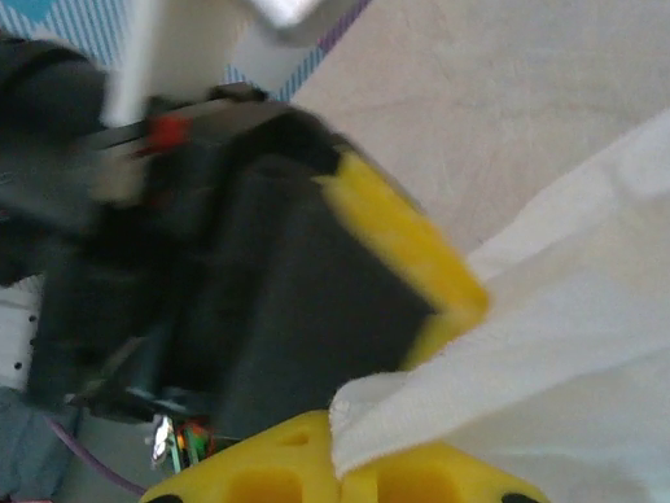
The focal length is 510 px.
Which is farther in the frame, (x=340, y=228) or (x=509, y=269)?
(x=509, y=269)

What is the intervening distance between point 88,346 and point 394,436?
6.1cm

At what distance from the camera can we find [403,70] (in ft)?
1.628

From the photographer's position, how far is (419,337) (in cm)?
10.0

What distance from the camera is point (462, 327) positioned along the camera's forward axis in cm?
10.4

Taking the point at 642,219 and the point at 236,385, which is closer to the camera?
the point at 236,385

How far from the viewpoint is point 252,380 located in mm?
106

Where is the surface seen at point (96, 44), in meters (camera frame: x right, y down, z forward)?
(-0.262, -0.227, 0.553)

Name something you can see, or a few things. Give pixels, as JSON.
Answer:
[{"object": "t-shirt", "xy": [598, 324]}]

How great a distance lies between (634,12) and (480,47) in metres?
0.120

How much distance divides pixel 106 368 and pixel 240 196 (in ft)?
0.152

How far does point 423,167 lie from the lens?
433mm

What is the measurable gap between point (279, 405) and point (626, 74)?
0.346 meters

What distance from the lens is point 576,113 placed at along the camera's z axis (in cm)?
35.5

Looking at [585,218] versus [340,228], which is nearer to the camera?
[340,228]

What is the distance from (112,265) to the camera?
95 mm

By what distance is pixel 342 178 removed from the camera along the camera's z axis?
0.468 ft

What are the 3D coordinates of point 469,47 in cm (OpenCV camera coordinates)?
(11.9, -18.0, 44.7)
